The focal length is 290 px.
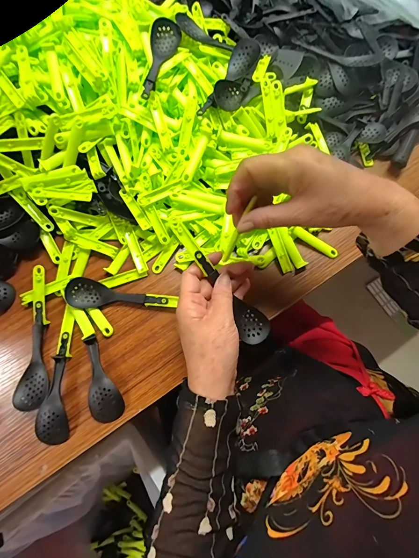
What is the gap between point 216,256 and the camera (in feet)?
1.105

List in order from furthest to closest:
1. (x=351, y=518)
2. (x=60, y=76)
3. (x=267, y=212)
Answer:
(x=60, y=76) > (x=267, y=212) > (x=351, y=518)

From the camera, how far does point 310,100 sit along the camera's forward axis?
43.3 cm

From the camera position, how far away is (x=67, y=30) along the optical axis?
385mm

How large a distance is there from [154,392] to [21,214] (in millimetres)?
305

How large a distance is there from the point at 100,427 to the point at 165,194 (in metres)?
0.307

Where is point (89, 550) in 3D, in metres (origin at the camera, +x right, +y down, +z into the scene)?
(-0.357, 0.805, 0.868)

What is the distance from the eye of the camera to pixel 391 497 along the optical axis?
0.212 m

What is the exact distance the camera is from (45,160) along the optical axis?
1.270ft

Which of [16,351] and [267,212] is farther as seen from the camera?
[16,351]

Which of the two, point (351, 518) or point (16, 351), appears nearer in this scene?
point (351, 518)

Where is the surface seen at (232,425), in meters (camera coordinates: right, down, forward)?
(0.023, 0.147, 0.293)

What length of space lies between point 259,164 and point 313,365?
11.57 inches

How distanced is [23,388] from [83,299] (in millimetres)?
127

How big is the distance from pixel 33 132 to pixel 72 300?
22.9 centimetres

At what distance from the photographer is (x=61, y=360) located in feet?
1.195

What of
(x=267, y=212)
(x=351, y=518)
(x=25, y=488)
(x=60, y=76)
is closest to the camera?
(x=351, y=518)

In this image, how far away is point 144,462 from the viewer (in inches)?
21.00

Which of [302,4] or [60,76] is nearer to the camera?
[60,76]

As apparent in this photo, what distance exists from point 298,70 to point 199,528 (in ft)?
1.898

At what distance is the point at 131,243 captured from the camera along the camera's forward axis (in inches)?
16.06

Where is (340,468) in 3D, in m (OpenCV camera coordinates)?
(0.102, 0.148, 0.228)

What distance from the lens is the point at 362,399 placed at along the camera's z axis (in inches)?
14.29
